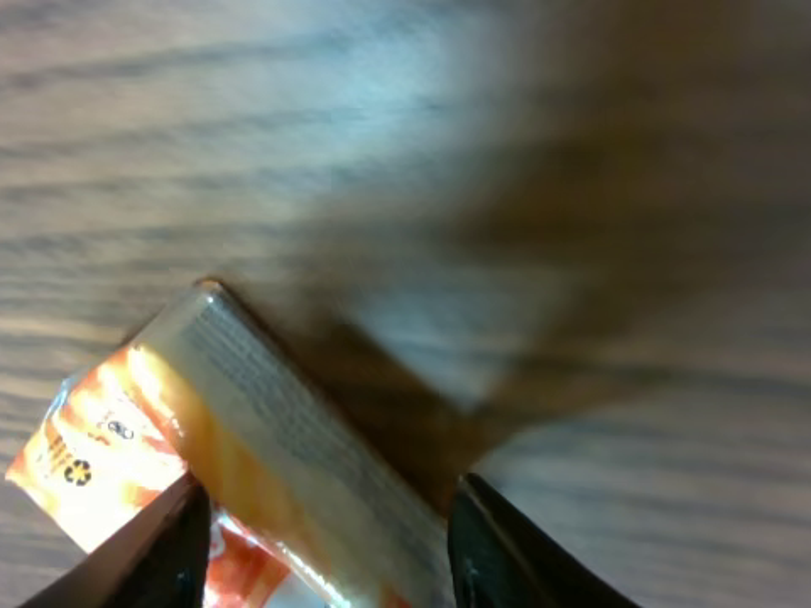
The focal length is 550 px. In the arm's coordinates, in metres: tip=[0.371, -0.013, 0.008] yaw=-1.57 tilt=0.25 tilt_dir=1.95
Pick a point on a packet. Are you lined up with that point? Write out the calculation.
Packet: pixel (193, 404)
Going straight down, the gripper lands at: (325, 503)
Error right in the image ≈ -0.020 m
Error up in the image ≈ 0.020 m
Image right, in the arm's axes = (cos(yaw), sin(yaw)) = (cos(-1.57), sin(-1.57)) = (0.001, -1.000)
Image up, in the arm's axes = (-sin(yaw), cos(yaw)) = (1.000, 0.001)
Move = error right · image right + error up · image up = -0.020 · (0.001, -1.000) + 0.020 · (1.000, 0.001) = (0.020, 0.020) m
Target = tip + move = (0.371, -0.013) + (0.020, 0.020) = (0.391, 0.007) m
Length of the move = √(0.020² + 0.020²) = 0.028 m
Lined up (within 0.02 m)? 0.028 ≥ 0.02, so no
